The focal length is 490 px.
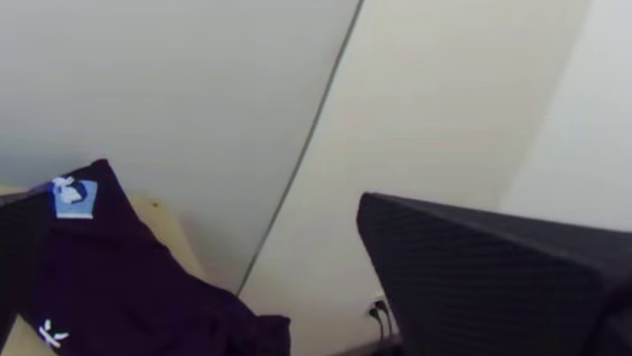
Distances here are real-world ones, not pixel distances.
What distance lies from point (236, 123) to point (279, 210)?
242 mm

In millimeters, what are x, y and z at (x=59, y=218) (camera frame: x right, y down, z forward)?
(-236, 45, 417)

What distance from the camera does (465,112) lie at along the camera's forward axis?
3.660 feet

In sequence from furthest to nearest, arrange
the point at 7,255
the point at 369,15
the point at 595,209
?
the point at 595,209
the point at 369,15
the point at 7,255

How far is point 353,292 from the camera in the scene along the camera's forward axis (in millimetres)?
1326

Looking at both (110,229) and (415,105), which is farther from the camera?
(415,105)

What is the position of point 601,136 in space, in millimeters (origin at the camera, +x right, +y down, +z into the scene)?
(871, -76, 1306)

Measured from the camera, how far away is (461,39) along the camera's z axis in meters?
0.954

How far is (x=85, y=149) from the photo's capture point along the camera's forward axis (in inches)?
24.57

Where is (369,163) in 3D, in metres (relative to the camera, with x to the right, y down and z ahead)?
(0.110, -0.027, 1.006)

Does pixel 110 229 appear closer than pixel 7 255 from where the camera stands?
No

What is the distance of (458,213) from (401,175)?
1.030 m

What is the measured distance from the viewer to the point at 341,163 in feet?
3.123

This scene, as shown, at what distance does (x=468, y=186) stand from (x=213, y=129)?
856mm

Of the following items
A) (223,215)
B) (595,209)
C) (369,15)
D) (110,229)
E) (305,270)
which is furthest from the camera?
(595,209)

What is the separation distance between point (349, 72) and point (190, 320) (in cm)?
53.5

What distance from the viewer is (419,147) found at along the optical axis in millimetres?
1080

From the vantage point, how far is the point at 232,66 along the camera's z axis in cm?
68.3

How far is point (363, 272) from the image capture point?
128.3 cm

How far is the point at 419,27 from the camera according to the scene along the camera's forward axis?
2.824 feet

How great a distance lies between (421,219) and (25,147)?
2.052ft

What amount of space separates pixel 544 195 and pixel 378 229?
5.017ft

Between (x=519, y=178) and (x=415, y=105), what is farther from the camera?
(x=519, y=178)
